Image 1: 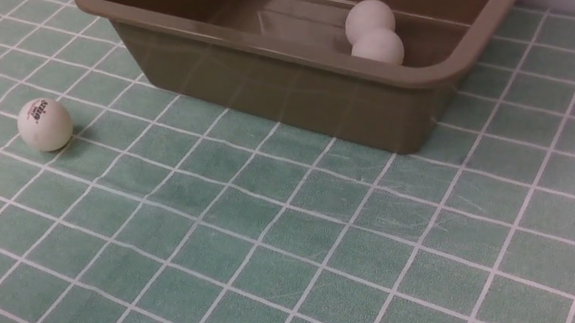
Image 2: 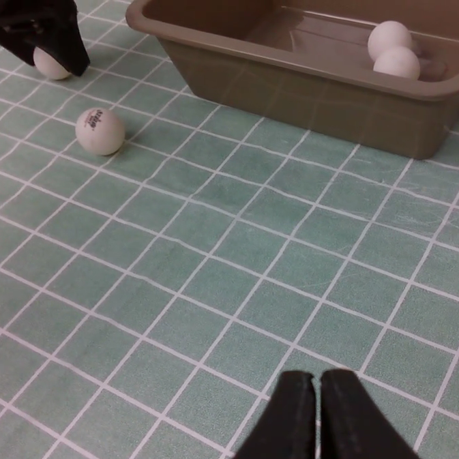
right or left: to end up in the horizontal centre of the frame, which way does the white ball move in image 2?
right
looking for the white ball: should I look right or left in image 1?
left
